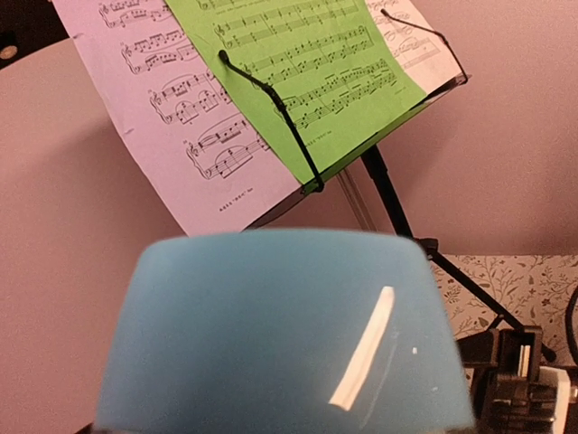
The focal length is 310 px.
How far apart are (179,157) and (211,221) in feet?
0.148

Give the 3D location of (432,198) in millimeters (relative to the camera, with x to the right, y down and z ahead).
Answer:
(386, -38, 754)

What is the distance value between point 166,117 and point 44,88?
57.8cm

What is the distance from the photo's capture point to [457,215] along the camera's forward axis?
0.719 m

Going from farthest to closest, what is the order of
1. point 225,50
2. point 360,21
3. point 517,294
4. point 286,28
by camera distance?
point 517,294
point 360,21
point 286,28
point 225,50

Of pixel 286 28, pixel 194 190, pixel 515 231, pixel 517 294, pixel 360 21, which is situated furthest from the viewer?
pixel 515 231

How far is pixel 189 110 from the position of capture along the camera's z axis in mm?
193

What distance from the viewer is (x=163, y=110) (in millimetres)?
184

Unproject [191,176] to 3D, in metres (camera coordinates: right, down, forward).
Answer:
(-0.058, -0.022, 0.181)

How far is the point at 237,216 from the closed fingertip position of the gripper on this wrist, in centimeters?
10.6

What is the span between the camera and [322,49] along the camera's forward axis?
0.256 m

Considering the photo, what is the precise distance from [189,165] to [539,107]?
2.103ft

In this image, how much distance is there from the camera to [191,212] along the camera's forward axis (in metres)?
0.174

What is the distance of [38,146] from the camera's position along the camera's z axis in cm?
48.3

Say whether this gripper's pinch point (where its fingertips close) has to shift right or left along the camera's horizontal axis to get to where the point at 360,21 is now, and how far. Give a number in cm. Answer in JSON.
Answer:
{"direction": "right", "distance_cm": 8.0}

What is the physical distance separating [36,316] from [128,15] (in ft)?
1.962

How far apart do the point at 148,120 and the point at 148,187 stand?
1.607 ft

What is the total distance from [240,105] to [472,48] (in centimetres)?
55.4

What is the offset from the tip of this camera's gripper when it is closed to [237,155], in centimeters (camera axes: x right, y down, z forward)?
(-3.2, -9.0, 10.4)

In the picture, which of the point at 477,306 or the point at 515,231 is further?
the point at 515,231

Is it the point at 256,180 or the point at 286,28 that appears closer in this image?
the point at 256,180

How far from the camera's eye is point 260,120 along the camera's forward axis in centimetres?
21.2

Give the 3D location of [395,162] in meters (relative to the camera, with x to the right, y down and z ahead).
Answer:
(0.292, -0.136, 0.786)

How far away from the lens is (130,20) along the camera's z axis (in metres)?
0.179

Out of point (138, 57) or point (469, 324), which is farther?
point (469, 324)

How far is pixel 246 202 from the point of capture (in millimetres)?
188

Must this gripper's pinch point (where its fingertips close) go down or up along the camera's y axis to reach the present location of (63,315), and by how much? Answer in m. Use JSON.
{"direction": "down", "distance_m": 0.157}
